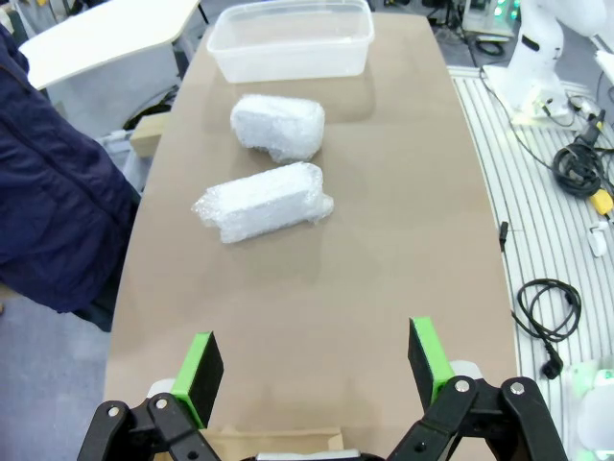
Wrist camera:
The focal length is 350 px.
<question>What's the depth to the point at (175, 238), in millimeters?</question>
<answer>531 millimeters</answer>
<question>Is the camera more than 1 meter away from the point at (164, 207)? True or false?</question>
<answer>false</answer>
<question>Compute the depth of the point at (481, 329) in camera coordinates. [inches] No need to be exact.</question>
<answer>17 inches</answer>
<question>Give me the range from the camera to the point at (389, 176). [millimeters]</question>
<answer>550 millimeters</answer>
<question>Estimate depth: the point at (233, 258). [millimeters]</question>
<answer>508 millimeters</answer>
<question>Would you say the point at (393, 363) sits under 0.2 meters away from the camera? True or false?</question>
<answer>false</answer>
